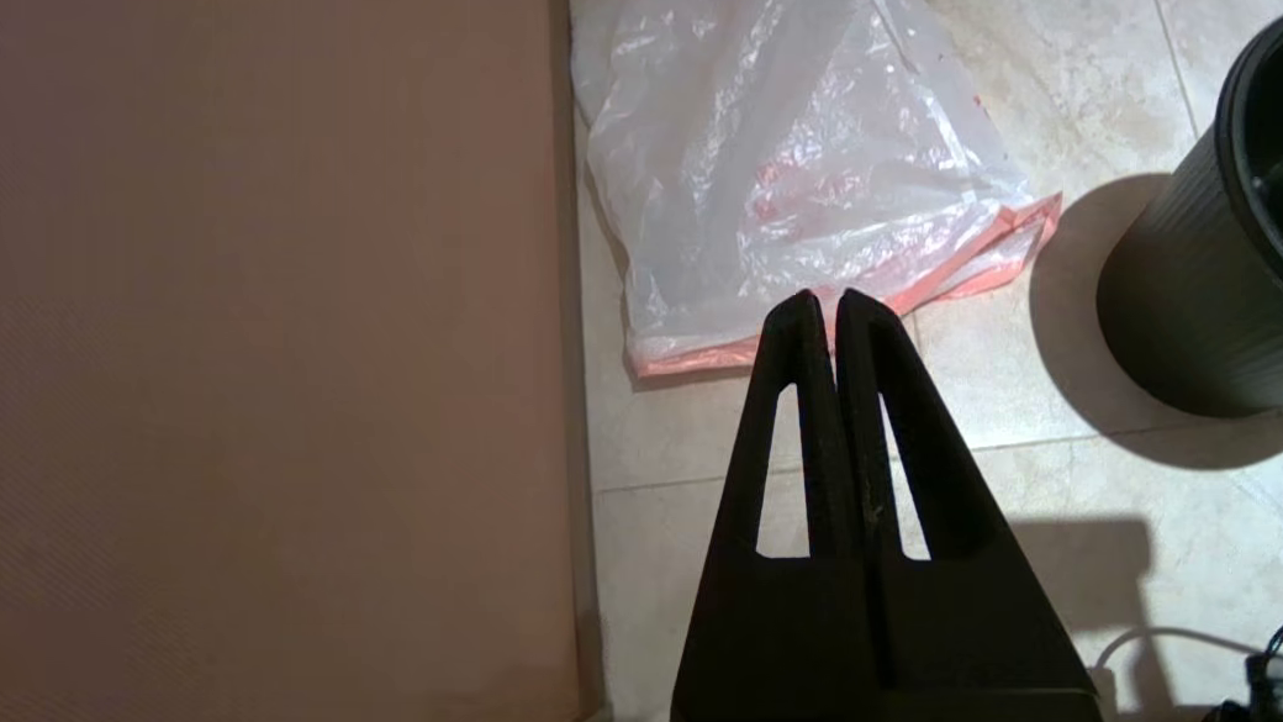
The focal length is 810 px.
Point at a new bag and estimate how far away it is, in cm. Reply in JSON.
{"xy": [787, 148], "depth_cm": 72.9}
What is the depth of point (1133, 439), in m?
0.694
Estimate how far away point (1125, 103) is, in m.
0.791
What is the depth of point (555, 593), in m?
0.588
